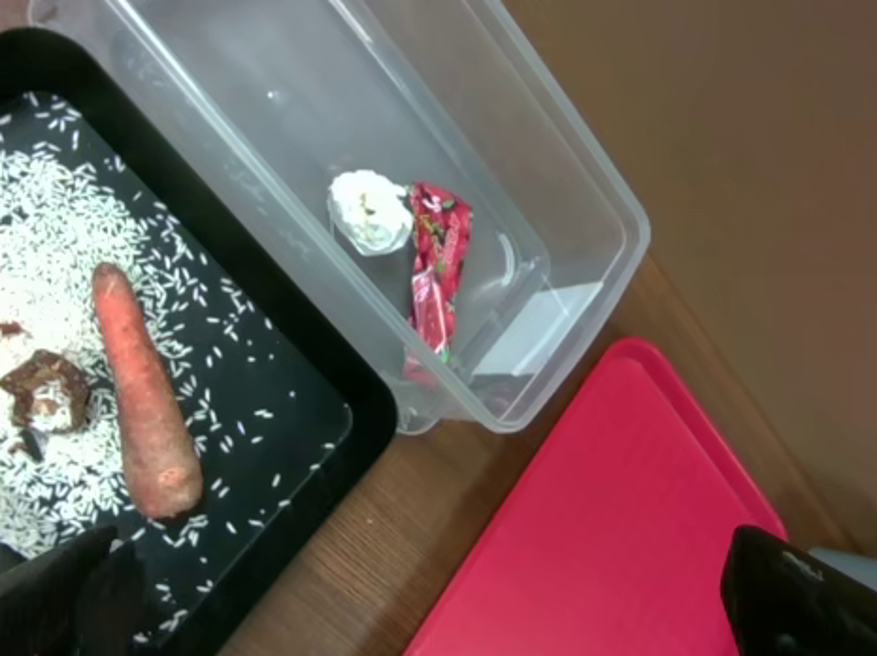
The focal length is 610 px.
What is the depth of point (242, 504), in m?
0.33
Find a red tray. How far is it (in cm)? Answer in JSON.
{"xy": [583, 592], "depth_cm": 44.5}
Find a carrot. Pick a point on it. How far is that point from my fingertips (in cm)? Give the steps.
Where the fingertips would meet: at (424, 558), depth ≈ 9.5 cm
Carrot: at (163, 477), depth ≈ 28.3 cm
Forward = object depth - fingertip depth = 28.3 - 9.5 = 18.8 cm
Right of the fingertips ≈ -12.3 cm
Down from the fingertips ≈ 2.9 cm
Straight-line distance = sqrt(forward^2 + right^2 + down^2) = sqrt(18.8^2 + (-12.3)^2 + 2.9^2) = 22.7 cm
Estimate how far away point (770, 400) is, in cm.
58.2
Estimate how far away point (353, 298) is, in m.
0.29
